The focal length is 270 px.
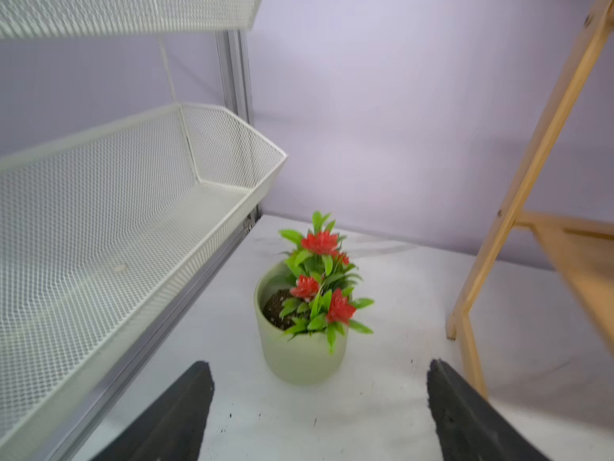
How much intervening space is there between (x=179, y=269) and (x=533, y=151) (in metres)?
0.281

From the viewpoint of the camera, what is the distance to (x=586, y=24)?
16.7cm

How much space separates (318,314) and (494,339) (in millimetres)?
265

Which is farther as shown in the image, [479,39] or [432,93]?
[432,93]

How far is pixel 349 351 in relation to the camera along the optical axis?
1.073 ft

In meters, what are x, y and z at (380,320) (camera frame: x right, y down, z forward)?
(0.102, 0.114, 0.362)

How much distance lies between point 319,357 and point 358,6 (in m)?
0.413

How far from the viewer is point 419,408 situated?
0.909 feet

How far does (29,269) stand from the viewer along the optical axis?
216mm

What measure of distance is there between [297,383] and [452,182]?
0.373m

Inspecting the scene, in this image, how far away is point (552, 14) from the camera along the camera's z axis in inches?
11.56

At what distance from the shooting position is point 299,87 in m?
0.439

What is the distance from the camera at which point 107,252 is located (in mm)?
270

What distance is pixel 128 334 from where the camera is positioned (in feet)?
0.524

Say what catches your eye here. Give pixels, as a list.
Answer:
- potted plant (304, 315)

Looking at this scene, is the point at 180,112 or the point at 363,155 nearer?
the point at 180,112

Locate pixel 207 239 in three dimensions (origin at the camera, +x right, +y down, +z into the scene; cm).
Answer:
(-7.0, 0.5, 19.5)

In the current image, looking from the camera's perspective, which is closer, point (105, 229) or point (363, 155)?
point (105, 229)
